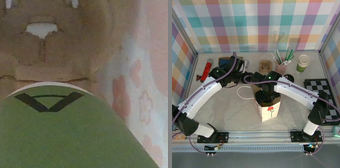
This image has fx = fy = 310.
From where this photo was taken, how far away is the spot at pixel <78, 114>? Answer in cm. Return JSON. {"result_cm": 9.0}
Find the distance between the spot at pixel <111, 151> and the spot at pixel <46, 166>. Answer in cm. Return JSON. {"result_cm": 1.8}
Along the viewing direction, how far away is the spot at pixel <16, 113>? Answer in cm. Return JSON. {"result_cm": 9.1}
I'd like the distance from the camera to the spot at pixel <38, 160>. Answer in cm. Return JSON. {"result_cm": 6.6}
Estimate depth: the spot at pixel <119, 166>. Answer in cm. Return JSON. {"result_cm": 6.8}
Camera-to-spot at pixel <111, 151> range? Answer in cm. Return JSON. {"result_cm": 7.4}
In three-dimensional space, how far apart are the spot at pixel <38, 160> and the spot at pixel <78, 114>? Answer in cm. Return JSON. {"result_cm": 2.7}
What's the z-distance of the spot at pixel <46, 166> from the camera? Answer in cm. Return JSON. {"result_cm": 6.3}
